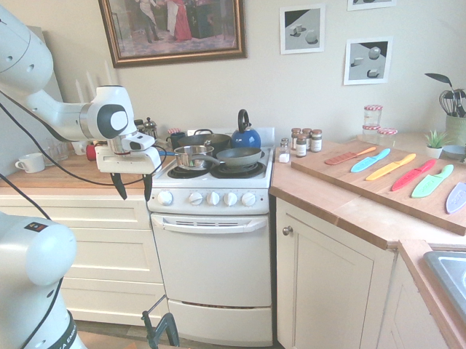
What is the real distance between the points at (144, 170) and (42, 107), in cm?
29.4
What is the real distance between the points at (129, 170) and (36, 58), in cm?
41.3
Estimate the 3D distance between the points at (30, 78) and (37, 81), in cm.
1.4
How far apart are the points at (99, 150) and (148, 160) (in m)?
0.163
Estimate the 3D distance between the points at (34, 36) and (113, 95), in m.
0.255
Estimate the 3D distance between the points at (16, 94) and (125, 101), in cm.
27.1
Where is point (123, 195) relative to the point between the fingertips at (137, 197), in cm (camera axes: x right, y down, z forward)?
-4.3, -0.5, -0.3
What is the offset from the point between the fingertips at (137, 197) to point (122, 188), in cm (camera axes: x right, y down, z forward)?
-4.4, -2.8, -0.8
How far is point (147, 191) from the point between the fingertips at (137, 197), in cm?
6.0
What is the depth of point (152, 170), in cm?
83.2
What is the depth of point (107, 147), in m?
0.856
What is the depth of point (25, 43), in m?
0.461
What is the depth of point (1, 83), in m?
0.489
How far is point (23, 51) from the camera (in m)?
0.461
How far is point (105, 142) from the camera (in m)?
0.851
